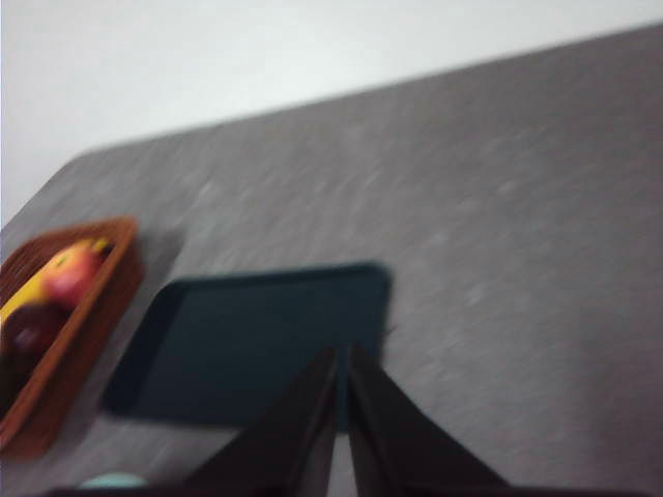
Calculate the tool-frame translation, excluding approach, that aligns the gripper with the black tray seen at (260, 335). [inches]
It's 2.9 in left and 6.3 in down.
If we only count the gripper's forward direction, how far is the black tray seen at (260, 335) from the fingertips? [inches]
10.5 in.
